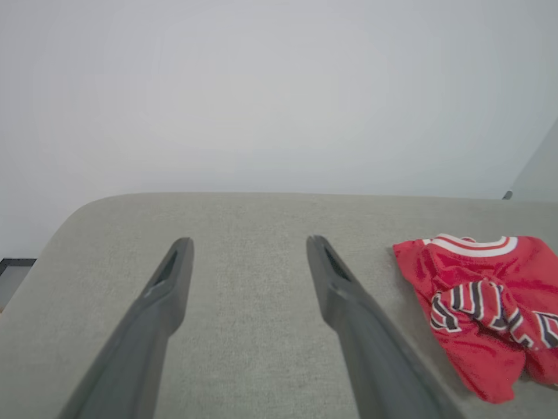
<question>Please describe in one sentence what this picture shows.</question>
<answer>The picture shows a crumpled red cloth item with white and black striped parts on a greyish-beige surface, with two dark gripper fingers in the foreground and a pale wall behind.</answer>
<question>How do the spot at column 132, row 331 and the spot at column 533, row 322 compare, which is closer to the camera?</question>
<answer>The spot at column 132, row 331</answer>
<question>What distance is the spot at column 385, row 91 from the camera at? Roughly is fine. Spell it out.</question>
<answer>Five hundred seventy-two millimetres</answer>
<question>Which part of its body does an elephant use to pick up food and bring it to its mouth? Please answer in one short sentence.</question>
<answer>An elephant uses its trunk.</answer>
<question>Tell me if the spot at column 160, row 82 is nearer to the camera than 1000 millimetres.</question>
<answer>Yes</answer>
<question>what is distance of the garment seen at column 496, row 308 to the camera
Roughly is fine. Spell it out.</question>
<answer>Two hundred sixty-three millimetres</answer>
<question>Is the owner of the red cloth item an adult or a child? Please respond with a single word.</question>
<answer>Unknown</answer>
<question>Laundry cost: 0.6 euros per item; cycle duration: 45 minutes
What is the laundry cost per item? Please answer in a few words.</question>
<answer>0.6 euros per item</answer>
